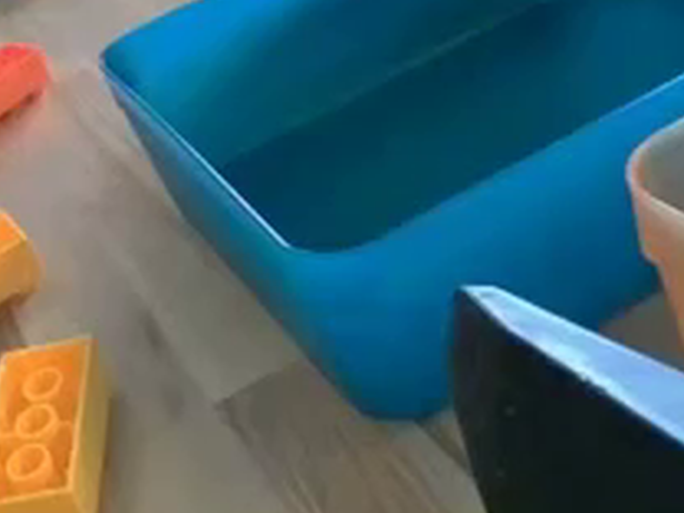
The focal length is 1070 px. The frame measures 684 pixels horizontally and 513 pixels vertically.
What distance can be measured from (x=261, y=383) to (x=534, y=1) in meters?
0.240

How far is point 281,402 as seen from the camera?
1.087ft

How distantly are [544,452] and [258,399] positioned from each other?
0.802 ft

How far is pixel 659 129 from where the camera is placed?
0.302 meters

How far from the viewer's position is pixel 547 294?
31.3cm

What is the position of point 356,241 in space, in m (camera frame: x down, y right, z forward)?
(-0.006, 0.003, 0.386)

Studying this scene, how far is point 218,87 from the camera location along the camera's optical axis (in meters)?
0.434

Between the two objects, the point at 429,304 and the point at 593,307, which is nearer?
the point at 429,304

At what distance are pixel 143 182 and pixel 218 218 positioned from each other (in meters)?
0.120

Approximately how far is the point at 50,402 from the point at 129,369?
4.3 cm

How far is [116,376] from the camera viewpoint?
1.165 feet

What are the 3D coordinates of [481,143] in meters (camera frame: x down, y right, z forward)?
(-0.043, 0.049, 0.416)

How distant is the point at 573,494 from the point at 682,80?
0.225 metres

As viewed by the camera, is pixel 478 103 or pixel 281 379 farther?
pixel 478 103

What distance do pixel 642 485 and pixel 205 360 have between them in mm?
279

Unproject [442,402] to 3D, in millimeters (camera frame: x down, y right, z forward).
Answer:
(40, 26, 316)

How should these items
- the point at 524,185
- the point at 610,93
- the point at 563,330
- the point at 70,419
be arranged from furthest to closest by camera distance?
the point at 610,93 > the point at 70,419 > the point at 524,185 > the point at 563,330

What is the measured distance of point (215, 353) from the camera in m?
0.355

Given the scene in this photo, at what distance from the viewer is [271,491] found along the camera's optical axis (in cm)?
30.6

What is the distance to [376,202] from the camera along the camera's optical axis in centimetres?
40.0

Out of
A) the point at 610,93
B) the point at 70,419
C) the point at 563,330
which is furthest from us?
the point at 610,93

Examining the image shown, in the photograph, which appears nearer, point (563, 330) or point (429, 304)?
point (563, 330)

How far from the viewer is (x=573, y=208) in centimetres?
29.9
